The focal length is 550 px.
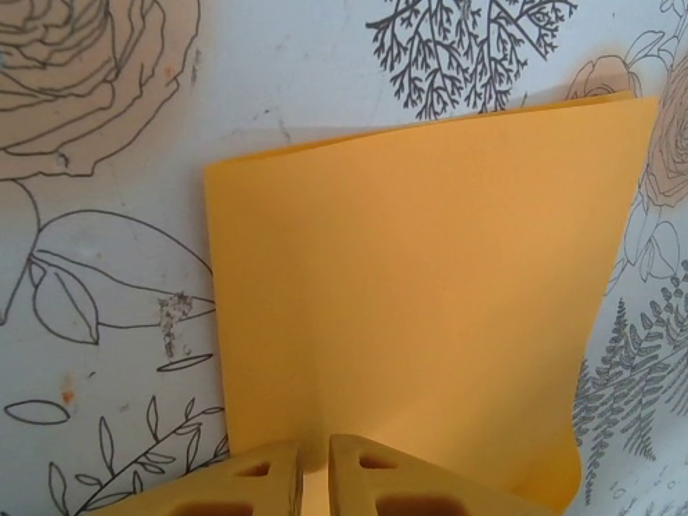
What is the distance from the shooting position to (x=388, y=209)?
0.283 feet

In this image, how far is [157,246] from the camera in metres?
0.066

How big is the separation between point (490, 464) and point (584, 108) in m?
0.084

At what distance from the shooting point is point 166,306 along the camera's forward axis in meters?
0.069

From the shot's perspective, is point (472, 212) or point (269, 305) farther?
point (472, 212)

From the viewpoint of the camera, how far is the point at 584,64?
106mm

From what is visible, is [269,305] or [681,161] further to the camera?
[681,161]

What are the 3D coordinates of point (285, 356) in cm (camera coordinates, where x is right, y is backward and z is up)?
(-0.9, -8.4, -1.5)

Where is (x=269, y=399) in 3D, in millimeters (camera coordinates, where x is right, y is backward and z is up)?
(-12, -85, -22)

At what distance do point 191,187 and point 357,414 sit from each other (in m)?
0.053

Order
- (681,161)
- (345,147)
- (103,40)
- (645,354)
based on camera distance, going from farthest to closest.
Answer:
(645,354) > (681,161) > (345,147) > (103,40)

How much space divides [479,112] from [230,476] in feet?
0.228

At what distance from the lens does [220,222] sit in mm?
70

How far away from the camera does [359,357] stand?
93 millimetres

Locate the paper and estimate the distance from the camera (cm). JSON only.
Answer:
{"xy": [421, 277], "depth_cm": 9.6}

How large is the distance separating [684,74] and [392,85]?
0.088 metres

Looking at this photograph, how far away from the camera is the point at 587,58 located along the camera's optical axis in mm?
106

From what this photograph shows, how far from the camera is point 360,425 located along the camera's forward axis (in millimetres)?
100
